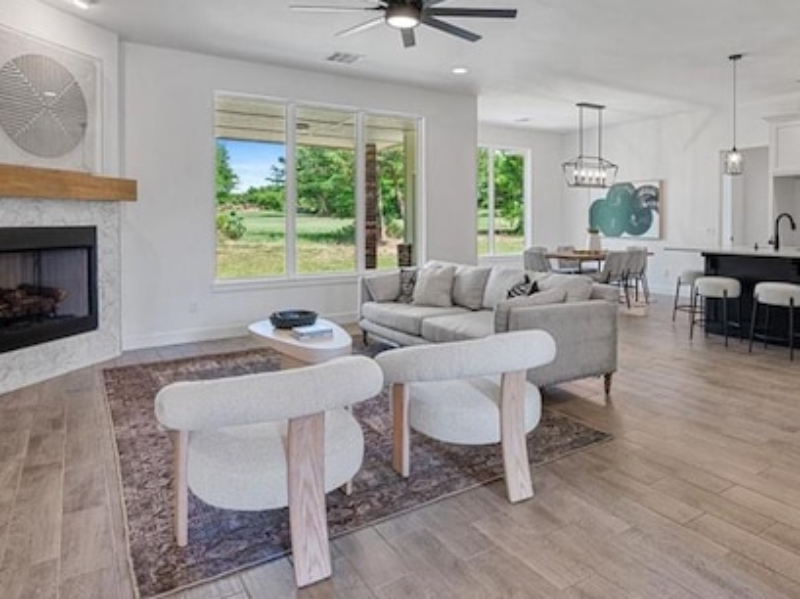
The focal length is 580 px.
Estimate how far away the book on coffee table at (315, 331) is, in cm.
374.4
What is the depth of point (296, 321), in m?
3.908
